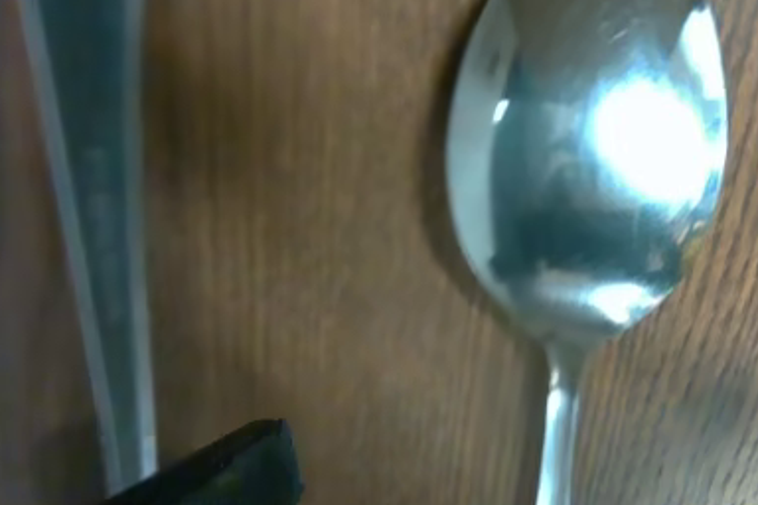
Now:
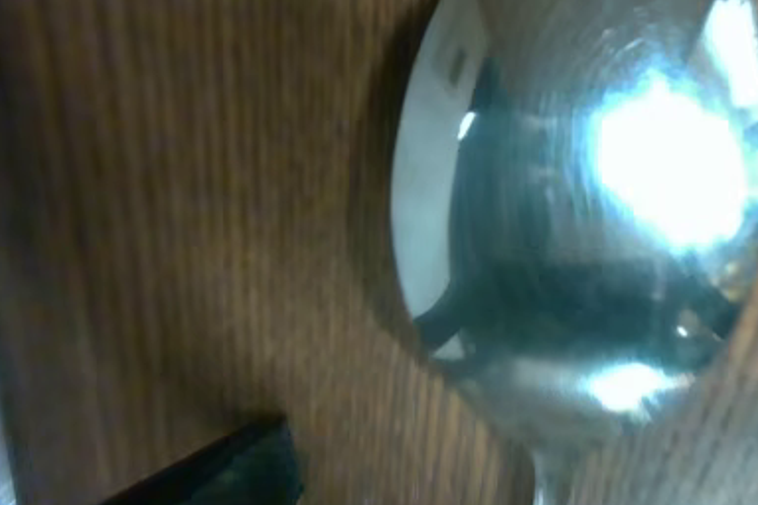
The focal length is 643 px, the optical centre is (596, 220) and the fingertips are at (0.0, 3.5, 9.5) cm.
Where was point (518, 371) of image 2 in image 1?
[538, 288]
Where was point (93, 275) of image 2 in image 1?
[219, 213]
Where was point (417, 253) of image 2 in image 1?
[464, 200]
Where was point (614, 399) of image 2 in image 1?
[612, 313]
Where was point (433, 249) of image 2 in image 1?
[476, 198]
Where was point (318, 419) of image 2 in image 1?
[381, 334]
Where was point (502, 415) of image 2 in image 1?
[524, 320]
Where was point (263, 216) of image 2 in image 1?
[348, 168]
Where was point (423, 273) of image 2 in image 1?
[469, 215]
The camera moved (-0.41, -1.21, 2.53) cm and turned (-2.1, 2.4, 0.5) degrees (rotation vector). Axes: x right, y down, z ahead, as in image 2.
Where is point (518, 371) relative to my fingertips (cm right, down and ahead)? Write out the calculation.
Same point in image 1: (538, 288)
Lens distortion: small
Without the rotation = (538, 288) rotated by (2.1, -2.4, -0.5) degrees = (511, 265)
Shift in y = 265 − 371 = -106 px
Pixels from centre = 265 − 220 = 45 px
Depth = (focal length × move down − pixels from centre × move ahead) ÷ shift = (643 × (-1.21) − 45 × 2.53) ÷ (-106) = (-778.03 − 113.85) ÷ (-106) = -891.88 ÷ (-106) = 8.4 cm
Right of the camera = (x − centre x) × depth ÷ focal length = (518 − 596) × 8.4 ÷ 643 = -1.0 cm
Down from the camera = (y − centre y) × depth ÷ focal length = (371 − 220) × 8.4 ÷ 643 = 2.0 cm
Offset = (right, down, depth) − fingertips = (-1.0, 2.0, 8.4) − (0.0, 3.5, 9.5) = (-1.0, -1.5, -1.1) cm
Is that point where the fingertips would close? maybe
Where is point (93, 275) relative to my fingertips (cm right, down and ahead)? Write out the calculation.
Same point in image 1: (219, 213)
Lens distortion: small
Without the rotation = (219, 213) rotated by (2.1, -2.4, -0.5) degrees = (181, 192)
Shift in x = 181 − 93 = 88 px
Pixels from centre = 181 − 596 = -415 px
Depth = (focal length × move right − pixels from centre × move ahead) ÷ shift = (643 × (-0.41) − (-415) × 2.53) ÷ 88 = (-263.63 − (-1049.95)) ÷ 88 = 786.32 ÷ 88 = 8.9 cm
Right of the camera = (x − centre x) × depth ÷ focal length = (93 − 596) × 8.9 ÷ 643 = -7.0 cm
Down from the camera = (y − centre y) × depth ÷ focal length = (275 − 220) × 8.9 ÷ 643 = 0.8 cm
Offset = (right, down, depth) − fingertips = (-7.0, 0.8, 8.9) − (0.0, 3.5, 9.5) = (-7.0, -2.7, -0.6) cm
Is that point where the fingertips would close? no
